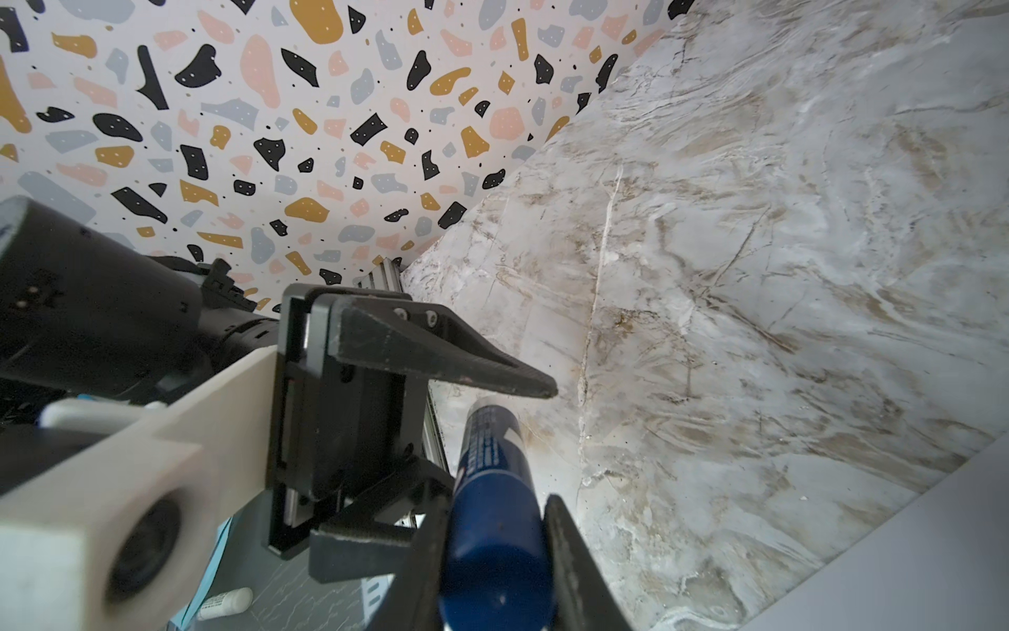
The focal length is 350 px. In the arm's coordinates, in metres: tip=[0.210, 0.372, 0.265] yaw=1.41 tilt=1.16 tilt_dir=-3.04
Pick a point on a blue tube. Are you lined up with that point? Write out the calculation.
Blue tube: pixel (492, 447)
Going straight down, the gripper lands at: (662, 557)
Error right in the picture ≈ -0.005 m
Error up in the picture ≈ 0.019 m
Picture right, in the arm's axes = (cos(yaw), sin(yaw)) = (cos(1.41), sin(1.41)) = (0.160, 0.987)
Picture up, in the arm's axes = (-sin(yaw), cos(yaw)) = (-0.987, 0.160)
Move = error right · picture right + error up · picture up = -0.005 · (0.160, 0.987) + 0.019 · (-0.987, 0.160) = (-0.020, -0.002) m
Target = tip + move = (0.210, 0.372) + (-0.020, -0.002) = (0.190, 0.370) m
Distance to move = √((-0.020)² + (-0.002)²) = 0.02010 m
Lined up (within 0.02 m)? 0.02010 ≥ 0.02, so no
